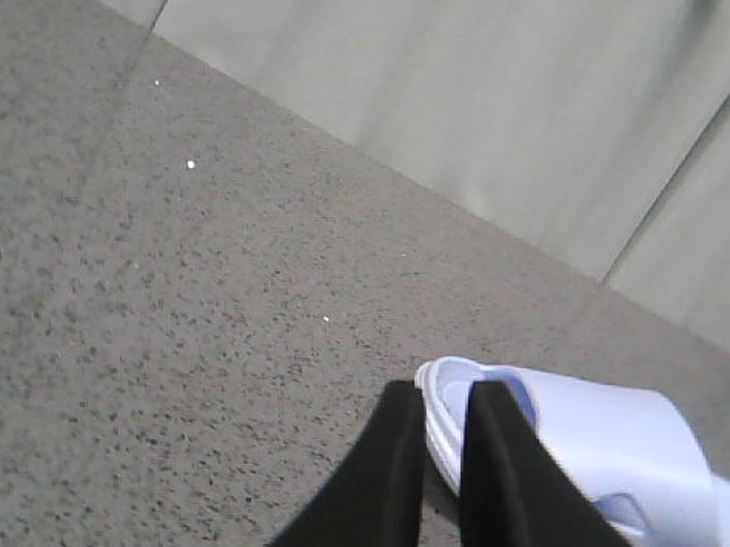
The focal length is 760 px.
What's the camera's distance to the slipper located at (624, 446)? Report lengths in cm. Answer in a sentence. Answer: It's about 32.2cm away.
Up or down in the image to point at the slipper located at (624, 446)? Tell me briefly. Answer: Down in the wrist-cam view.
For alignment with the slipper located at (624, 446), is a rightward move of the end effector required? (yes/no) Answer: yes
